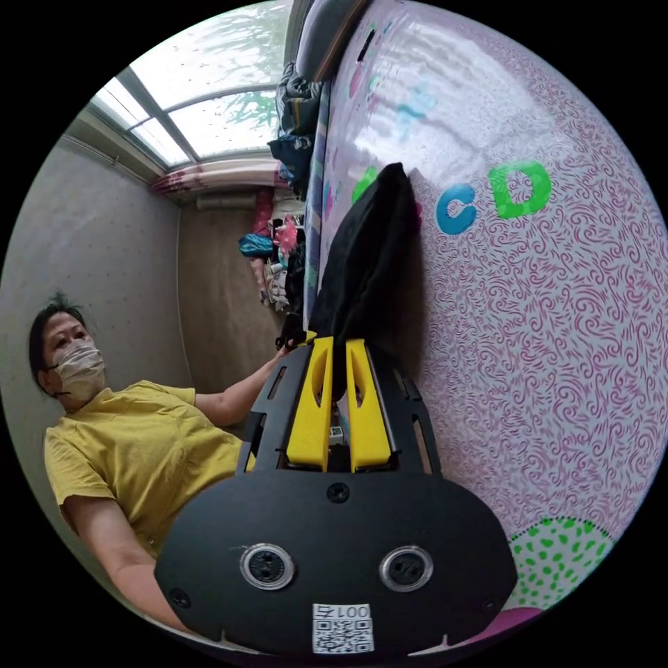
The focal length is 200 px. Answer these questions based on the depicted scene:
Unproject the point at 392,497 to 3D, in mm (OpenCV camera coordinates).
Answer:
(15, 43, 43)

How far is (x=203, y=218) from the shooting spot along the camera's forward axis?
2239 mm

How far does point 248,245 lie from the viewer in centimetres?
217.2

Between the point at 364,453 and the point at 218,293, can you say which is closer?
the point at 364,453

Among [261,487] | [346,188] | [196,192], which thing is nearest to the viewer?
[261,487]

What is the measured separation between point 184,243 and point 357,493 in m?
3.637

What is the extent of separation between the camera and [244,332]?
2.868 meters

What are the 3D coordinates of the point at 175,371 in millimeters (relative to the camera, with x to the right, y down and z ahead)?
(-2634, 508, 2541)

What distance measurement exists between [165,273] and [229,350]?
5.250 feet

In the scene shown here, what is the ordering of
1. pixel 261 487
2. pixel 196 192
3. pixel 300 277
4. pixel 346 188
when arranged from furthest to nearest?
1. pixel 196 192
2. pixel 300 277
3. pixel 346 188
4. pixel 261 487

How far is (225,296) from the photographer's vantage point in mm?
2663

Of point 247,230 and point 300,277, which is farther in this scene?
point 247,230

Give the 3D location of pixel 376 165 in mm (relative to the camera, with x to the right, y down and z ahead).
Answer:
(60, -264, 224)

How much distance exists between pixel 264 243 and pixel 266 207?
1.754 ft

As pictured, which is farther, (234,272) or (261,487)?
(234,272)

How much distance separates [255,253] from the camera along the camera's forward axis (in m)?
2.223

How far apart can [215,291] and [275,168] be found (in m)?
1.940

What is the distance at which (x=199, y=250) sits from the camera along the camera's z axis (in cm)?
238.4

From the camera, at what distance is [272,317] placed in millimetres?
2863

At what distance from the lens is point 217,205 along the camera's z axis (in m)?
2.141

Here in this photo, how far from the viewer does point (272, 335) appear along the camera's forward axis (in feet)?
9.566

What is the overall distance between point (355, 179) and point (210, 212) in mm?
3168

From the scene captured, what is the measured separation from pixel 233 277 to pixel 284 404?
309.6 centimetres
